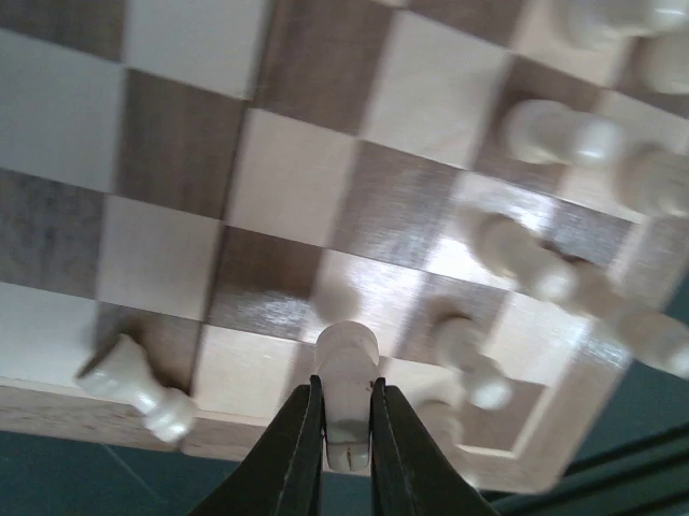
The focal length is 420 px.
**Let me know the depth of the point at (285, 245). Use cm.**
Roughly 11 cm from the viewpoint.

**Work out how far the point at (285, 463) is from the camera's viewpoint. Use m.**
0.06 m or so.

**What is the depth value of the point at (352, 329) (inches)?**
About 4 in from the camera.

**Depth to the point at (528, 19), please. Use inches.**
It's roughly 4 in from the lens.

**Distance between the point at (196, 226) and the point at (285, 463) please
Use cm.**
approx 7 cm

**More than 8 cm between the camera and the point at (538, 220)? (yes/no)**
Yes

